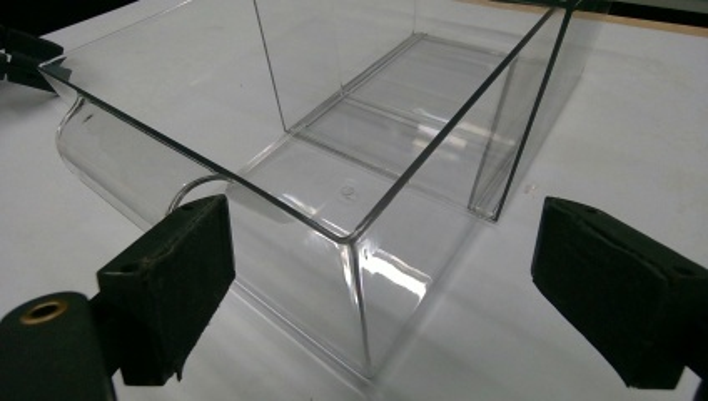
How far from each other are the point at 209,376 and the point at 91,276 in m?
0.096

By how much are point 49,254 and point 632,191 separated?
33.8 cm

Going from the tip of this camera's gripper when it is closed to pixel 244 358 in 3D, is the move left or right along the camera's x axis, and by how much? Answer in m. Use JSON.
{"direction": "left", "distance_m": 0.057}

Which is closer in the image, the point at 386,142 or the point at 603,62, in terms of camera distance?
the point at 386,142

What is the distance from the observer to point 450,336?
159mm

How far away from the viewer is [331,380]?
0.151m

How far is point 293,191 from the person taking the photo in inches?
8.95

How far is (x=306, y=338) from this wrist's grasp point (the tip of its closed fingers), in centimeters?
8.1

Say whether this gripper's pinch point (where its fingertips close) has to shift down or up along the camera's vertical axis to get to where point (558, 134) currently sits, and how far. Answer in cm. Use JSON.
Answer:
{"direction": "up", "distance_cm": 5.1}

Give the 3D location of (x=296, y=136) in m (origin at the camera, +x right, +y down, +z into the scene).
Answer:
(-0.041, -0.047, 0.265)

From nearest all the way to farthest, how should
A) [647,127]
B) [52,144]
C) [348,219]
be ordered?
[348,219]
[647,127]
[52,144]

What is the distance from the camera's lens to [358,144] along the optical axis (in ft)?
0.831

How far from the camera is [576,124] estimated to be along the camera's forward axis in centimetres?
25.1

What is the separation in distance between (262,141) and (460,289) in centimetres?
17.0

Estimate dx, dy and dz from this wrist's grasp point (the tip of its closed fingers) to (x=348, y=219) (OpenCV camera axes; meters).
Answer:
(-0.012, 0.005, 0.096)

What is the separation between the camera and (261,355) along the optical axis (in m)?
0.161

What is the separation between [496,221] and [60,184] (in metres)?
0.287

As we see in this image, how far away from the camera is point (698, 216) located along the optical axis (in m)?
0.192

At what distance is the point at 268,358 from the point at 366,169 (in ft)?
0.413

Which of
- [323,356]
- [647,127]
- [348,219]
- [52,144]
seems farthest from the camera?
[52,144]

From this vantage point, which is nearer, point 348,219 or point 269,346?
point 269,346

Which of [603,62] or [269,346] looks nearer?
[269,346]

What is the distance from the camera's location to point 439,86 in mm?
295

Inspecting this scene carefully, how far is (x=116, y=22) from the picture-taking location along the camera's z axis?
457 mm

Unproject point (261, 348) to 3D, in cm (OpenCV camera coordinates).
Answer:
(-4.1, 6.7, 16.3)

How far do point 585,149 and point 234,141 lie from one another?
0.237 m

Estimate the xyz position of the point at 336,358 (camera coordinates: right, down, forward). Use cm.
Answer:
(-0.7, 6.8, 15.7)
